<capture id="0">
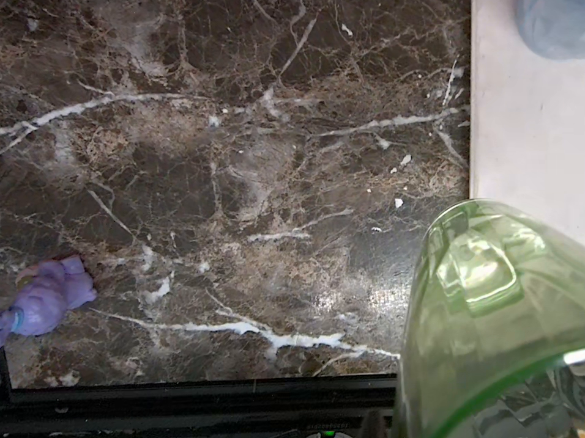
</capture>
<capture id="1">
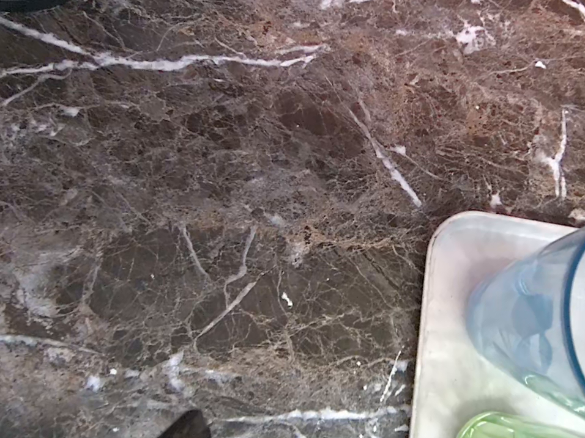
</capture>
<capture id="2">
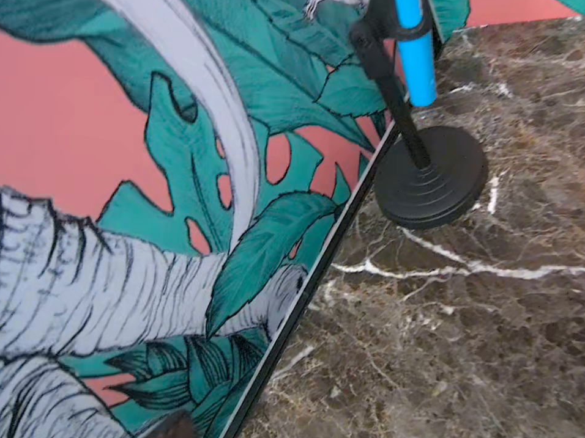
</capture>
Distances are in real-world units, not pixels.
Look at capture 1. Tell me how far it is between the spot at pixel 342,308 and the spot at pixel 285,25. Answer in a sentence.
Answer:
The vector from the spot at pixel 342,308 to the spot at pixel 285,25 has a length of 0.200 m.
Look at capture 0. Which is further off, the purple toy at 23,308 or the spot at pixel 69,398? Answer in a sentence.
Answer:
Ranking the purple toy at 23,308 and the spot at pixel 69,398 by depth, the farther comes out as the spot at pixel 69,398.
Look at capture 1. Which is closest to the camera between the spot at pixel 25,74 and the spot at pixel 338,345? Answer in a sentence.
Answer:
Of the spot at pixel 338,345 and the spot at pixel 25,74, the one nearer the lens is the spot at pixel 338,345.
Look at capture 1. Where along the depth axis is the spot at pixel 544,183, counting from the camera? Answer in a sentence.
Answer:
From where the picture was taken, the spot at pixel 544,183 is about 0.277 m away.
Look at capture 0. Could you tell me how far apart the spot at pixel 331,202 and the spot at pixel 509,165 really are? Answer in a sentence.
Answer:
The straight-line distance between the spot at pixel 331,202 and the spot at pixel 509,165 is 0.134 m.
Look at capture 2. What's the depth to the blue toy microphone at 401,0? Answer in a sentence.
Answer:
In camera coordinates, the blue toy microphone at 401,0 has a depth of 0.249 m.
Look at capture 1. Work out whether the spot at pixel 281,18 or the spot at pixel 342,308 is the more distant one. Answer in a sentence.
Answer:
Of the spot at pixel 281,18 and the spot at pixel 342,308, the camera is farther from the spot at pixel 281,18.
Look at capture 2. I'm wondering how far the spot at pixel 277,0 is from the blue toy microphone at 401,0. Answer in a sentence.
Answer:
The estimated distance from the spot at pixel 277,0 to the blue toy microphone at 401,0 is 0.167 m.
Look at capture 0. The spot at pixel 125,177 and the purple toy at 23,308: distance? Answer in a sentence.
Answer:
The distance separating the spot at pixel 125,177 and the purple toy at 23,308 is roughly 0.099 m.
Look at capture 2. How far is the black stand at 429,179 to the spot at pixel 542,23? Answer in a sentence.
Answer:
The distance separating the black stand at 429,179 and the spot at pixel 542,23 is roughly 0.252 m.
